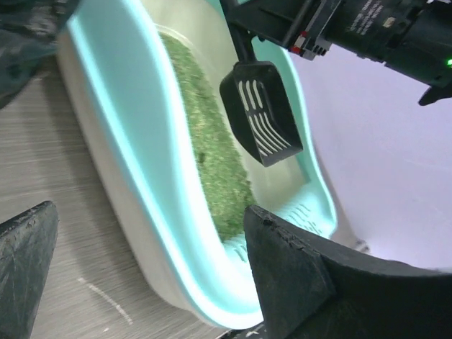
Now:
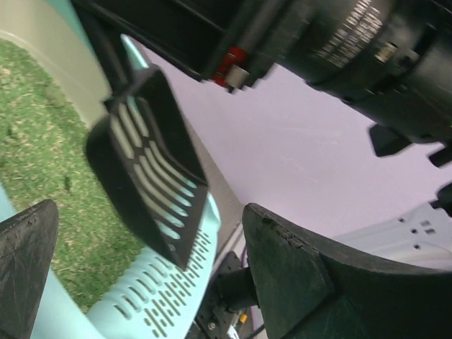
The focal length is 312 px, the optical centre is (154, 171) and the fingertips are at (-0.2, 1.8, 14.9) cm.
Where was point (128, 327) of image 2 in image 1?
[242, 267]
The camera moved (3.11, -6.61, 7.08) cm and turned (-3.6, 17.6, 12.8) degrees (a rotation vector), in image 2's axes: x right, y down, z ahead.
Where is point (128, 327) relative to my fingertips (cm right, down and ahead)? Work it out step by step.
Match in image 1: (242, 267)
Lens distortion: small
Without the rotation = (242, 267) rotated by (3.6, -17.6, -12.8) degrees = (160, 232)
Disparity in y = 232 − 327 = -95 px
Pixels from centre = 232 − 171 = 61 px
Depth = (focal length × move down − pixels from centre × move ahead) / disparity = (312 × (-6.61) − 61 × 7.08) / (-95) = (-2062.32 − 431.88) / (-95) = -2494.2 / (-95) = 26.3 cm
Right of the camera ≈ -2.2 cm
Down from the camera ≈ 13.4 cm
Offset = (right, down, depth) − fingertips = (-2.2, 13.4, 26.3) − (-0.2, 1.8, 14.9) = (-2.0, 11.6, 11.4) cm
Between the fingers? no
